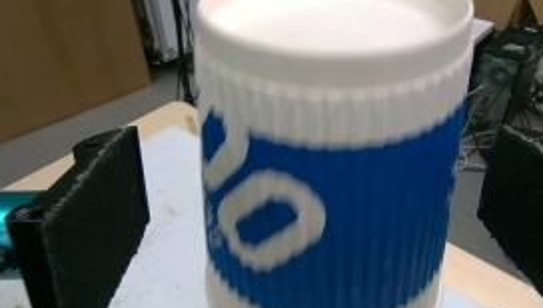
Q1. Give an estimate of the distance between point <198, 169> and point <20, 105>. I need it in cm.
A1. 157.7 centimetres or so.

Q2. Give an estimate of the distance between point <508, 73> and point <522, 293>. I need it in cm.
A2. 130.1 centimetres or so.

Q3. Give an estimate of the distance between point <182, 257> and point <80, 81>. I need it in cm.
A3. 171.2 centimetres or so.

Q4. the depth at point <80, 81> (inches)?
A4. It's roughly 78.1 inches from the lens.

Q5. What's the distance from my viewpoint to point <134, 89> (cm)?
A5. Estimated at 217.2 centimetres.

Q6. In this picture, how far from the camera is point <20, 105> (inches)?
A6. Point <20, 105> sits about 73.7 inches away.

